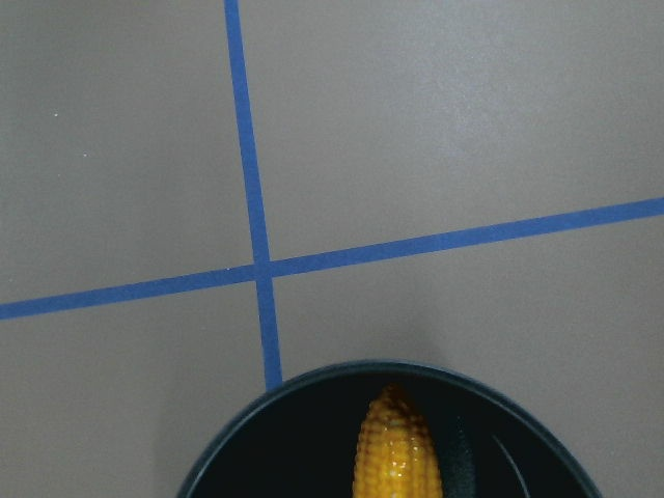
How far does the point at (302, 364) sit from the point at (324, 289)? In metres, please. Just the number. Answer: 0.044
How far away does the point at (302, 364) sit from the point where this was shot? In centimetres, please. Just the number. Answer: 26.9
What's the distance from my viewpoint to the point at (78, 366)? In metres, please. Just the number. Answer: 0.278
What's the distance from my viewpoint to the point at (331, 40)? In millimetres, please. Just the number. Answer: 316
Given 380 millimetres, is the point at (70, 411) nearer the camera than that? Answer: Yes.
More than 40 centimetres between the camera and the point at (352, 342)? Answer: No.
